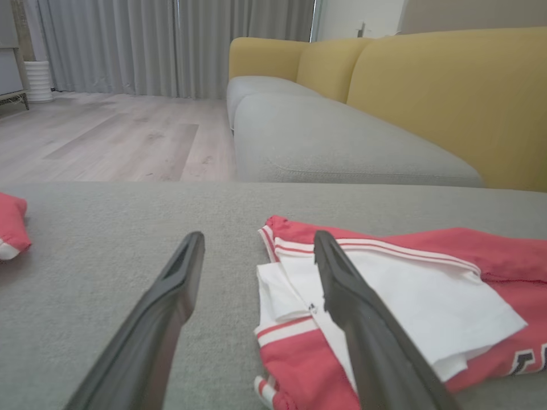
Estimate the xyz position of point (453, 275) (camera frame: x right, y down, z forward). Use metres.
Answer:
(0.130, 0.051, 0.204)

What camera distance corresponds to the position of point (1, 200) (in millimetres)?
233

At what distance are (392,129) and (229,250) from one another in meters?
0.856

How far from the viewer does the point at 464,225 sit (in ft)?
1.071

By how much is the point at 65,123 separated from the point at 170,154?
1065 millimetres

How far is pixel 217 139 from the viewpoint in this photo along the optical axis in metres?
1.882

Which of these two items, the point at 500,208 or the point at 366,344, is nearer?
the point at 366,344

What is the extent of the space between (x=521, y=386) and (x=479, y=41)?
0.944 m

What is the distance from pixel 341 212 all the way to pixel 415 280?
13.8 centimetres

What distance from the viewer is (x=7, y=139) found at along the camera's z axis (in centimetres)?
154.2

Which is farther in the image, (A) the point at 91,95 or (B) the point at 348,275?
(A) the point at 91,95

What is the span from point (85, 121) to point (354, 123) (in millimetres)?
2045

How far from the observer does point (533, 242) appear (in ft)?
0.846

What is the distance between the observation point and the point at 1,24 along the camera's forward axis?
220.3cm

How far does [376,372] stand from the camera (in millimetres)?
60

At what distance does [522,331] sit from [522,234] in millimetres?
191

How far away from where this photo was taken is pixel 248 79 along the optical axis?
2.170m

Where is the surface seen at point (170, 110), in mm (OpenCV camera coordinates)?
(-979, -903, 2633)

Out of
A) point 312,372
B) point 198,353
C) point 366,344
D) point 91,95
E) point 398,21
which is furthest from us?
point 91,95

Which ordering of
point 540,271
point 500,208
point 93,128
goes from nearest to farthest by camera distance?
point 540,271 < point 500,208 < point 93,128

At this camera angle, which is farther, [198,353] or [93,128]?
[93,128]

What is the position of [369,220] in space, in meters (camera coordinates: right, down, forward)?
(0.107, 0.017, 0.317)

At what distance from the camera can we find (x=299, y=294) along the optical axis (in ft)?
0.608
